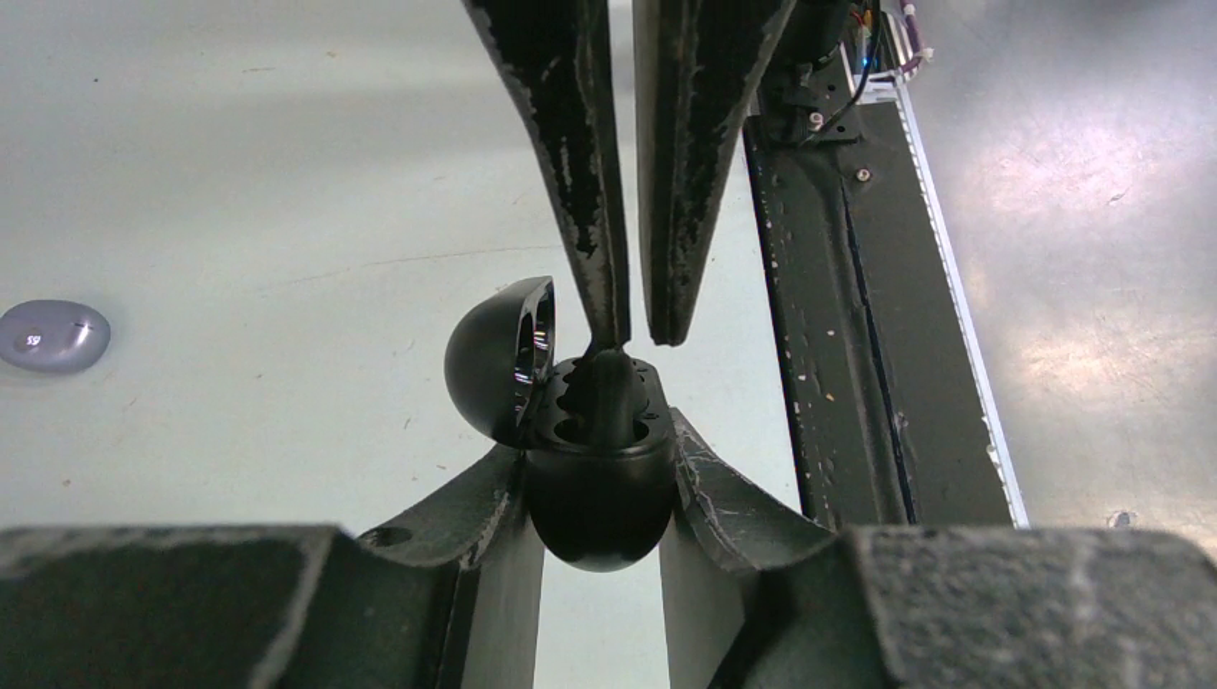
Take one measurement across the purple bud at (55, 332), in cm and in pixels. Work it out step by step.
Physical span ~ 4.8 cm
Edges: (55, 300), (55, 373)
Span in pixels = 373 - 300 = 73 px
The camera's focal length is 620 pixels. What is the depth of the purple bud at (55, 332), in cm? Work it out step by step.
Distance from the camera = focal length * physical span / span in pixels = 620 * 4.8 / 73 = 40.8 cm
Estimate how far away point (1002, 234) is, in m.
0.436
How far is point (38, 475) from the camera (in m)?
0.383
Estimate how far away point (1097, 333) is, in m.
0.408
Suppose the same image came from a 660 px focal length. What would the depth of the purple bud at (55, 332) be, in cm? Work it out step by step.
Distance from the camera = focal length * physical span / span in pixels = 660 * 4.8 / 73 = 43.4 cm
